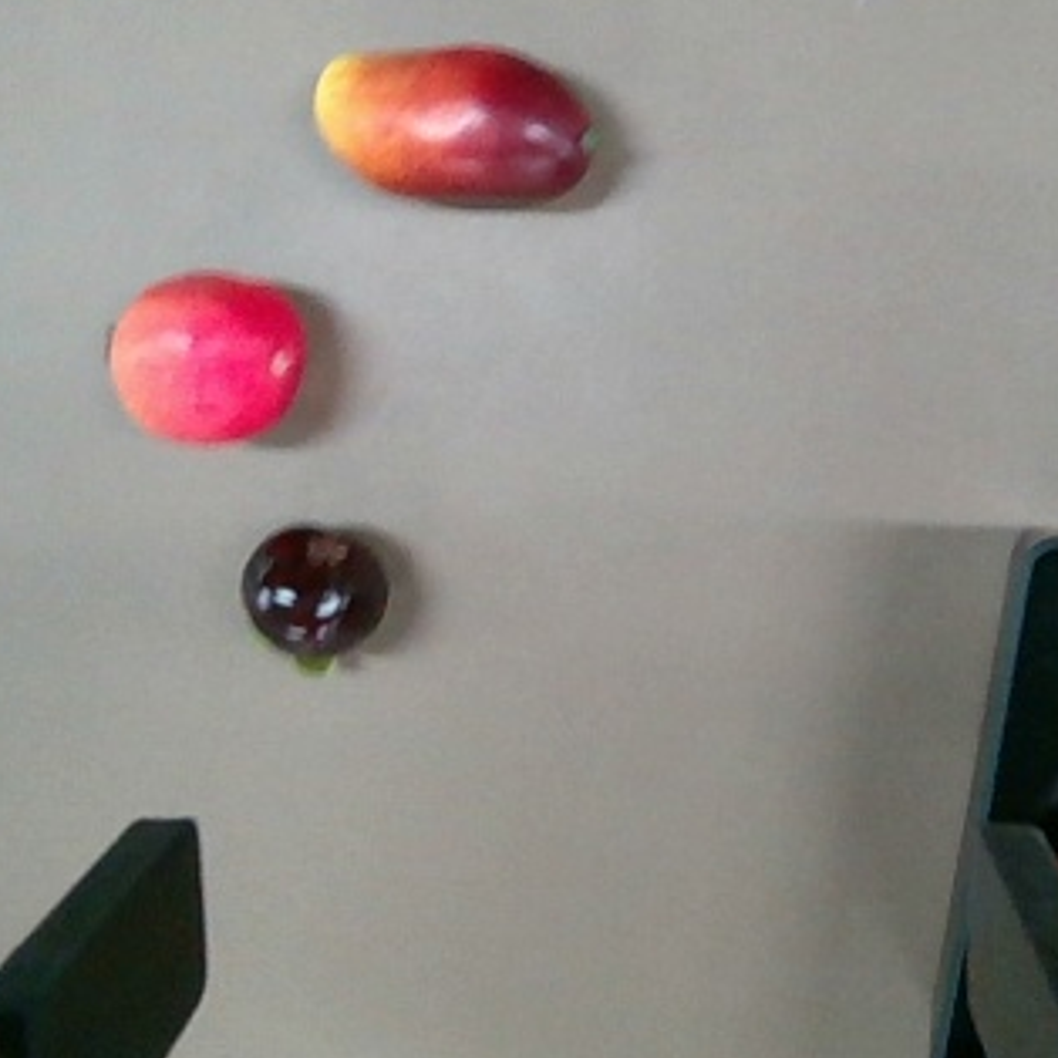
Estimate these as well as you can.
The apple seen at (210,341) should sit in the middle of the final image. Trimming is not allowed, only adding canvas: which side, left or right?

left

If the arm reached for the image centre instead of the apple seen at (210,341), which way would it be off from the apple seen at (210,341), left or right?

right

